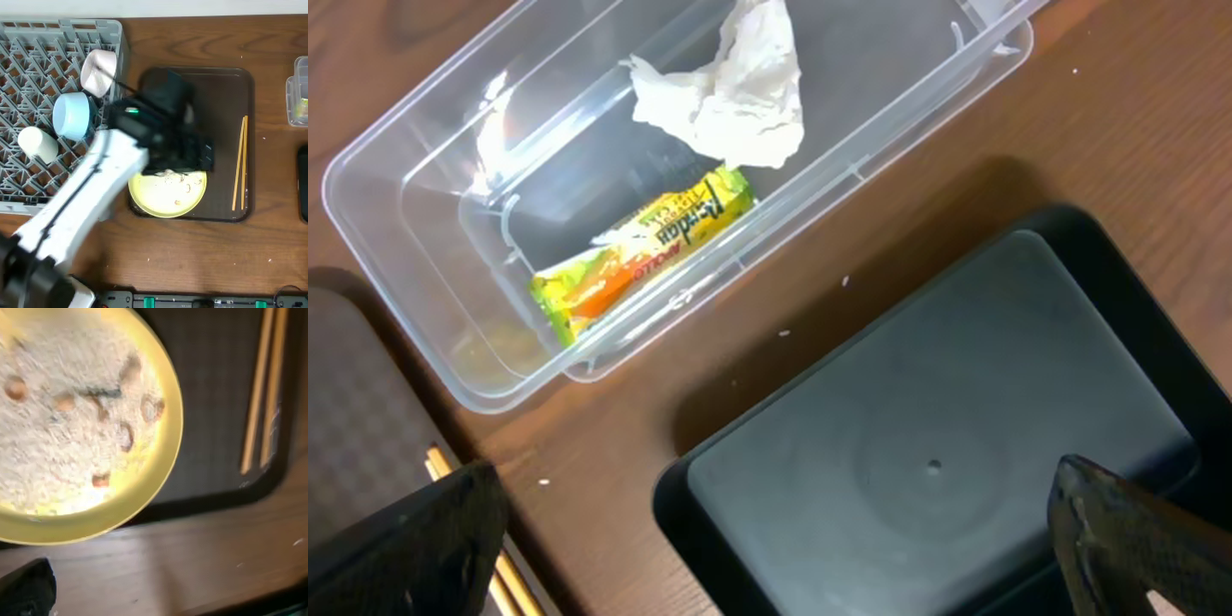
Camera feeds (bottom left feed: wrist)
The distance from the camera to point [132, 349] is 8.5 inches.
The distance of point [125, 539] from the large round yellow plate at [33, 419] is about 5.1 inches.
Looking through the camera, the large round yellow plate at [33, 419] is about 8.8 inches away.
